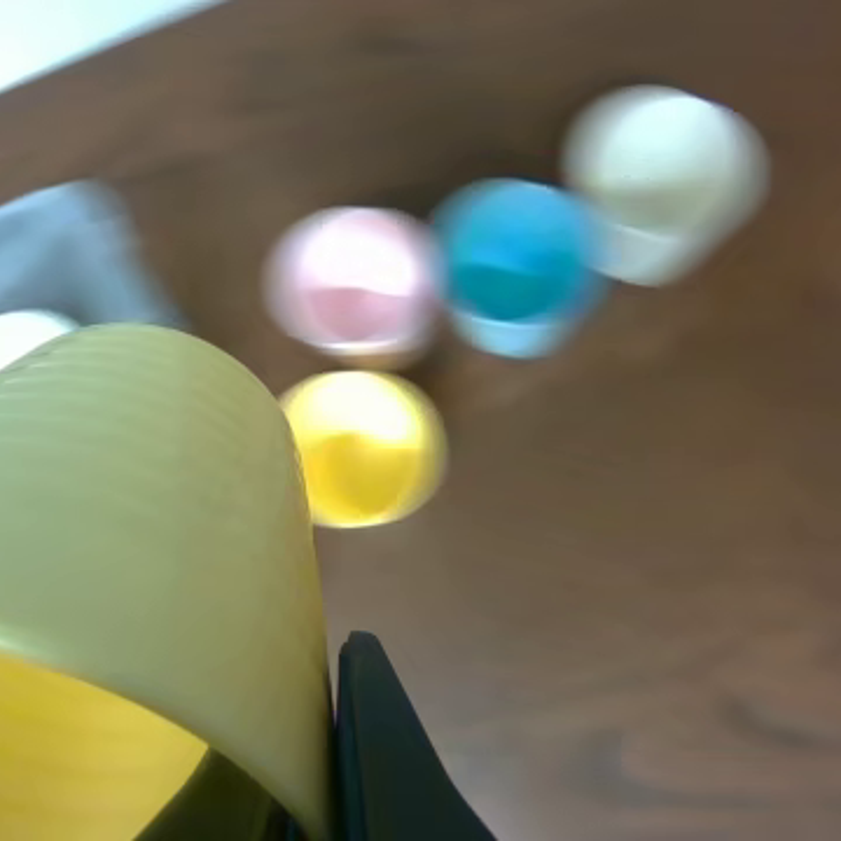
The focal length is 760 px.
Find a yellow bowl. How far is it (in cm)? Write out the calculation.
Position in the image: (365, 424)
Opposite edges: (350, 372), (390, 518)
Apparent size = √((390 - 350)² + (518 - 372)²) = 151 px
True size ≈ 7.4 cm
Distance from the camera = focal length × true size / apparent size = 760 × 7.4 / 151 = 37.2 cm
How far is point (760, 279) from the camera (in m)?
0.415
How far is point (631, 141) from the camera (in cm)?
38.3
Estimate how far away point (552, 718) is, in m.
0.392
